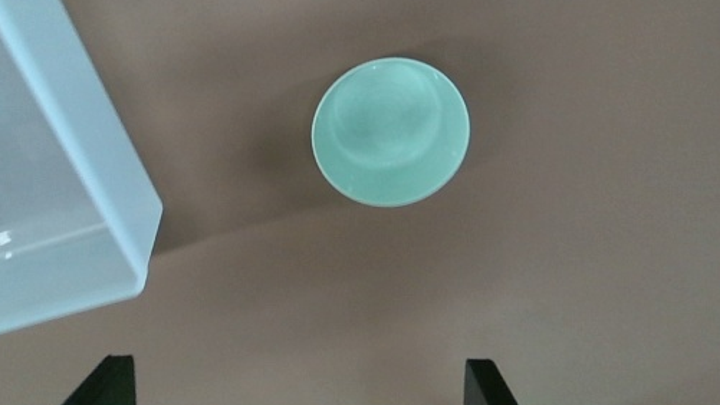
What is the distance that the fingertips are from the bowl seen at (393,125)?
1) 76 mm
2) 156 mm
3) 319 mm
4) 37 mm
3) 319 mm
